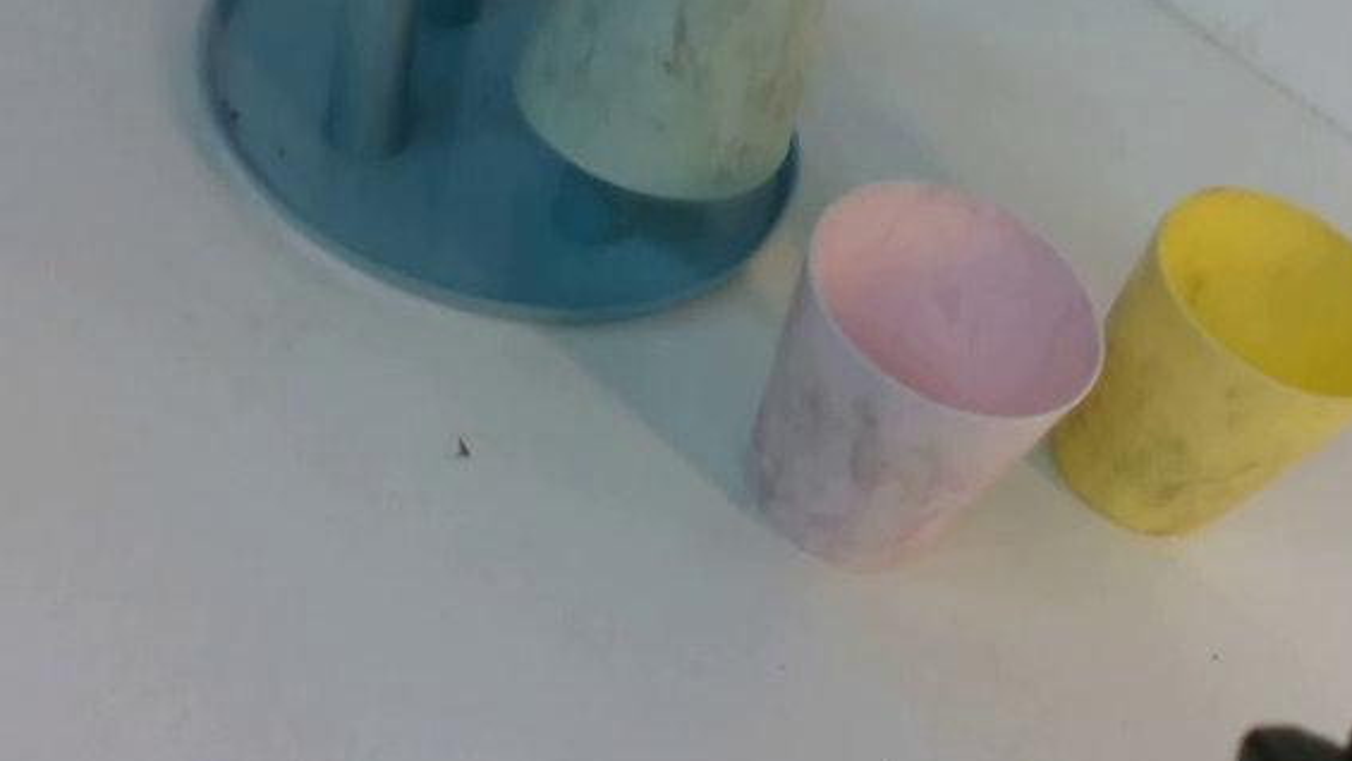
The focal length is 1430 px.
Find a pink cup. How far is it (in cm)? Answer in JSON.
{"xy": [898, 417], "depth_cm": 33.8}
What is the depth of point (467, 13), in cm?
48.0
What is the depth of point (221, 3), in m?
0.449
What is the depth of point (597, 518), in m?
0.386
